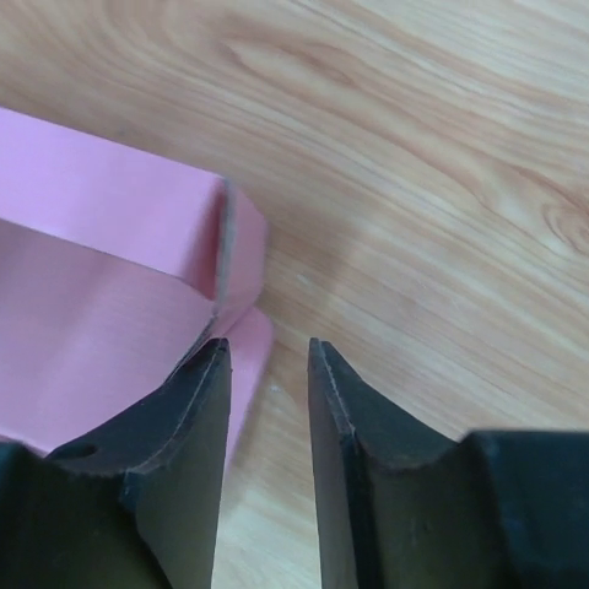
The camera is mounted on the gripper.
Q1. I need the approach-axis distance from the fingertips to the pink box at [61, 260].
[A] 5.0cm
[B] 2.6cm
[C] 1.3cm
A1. [A]

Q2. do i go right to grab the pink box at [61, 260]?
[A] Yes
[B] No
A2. [B]

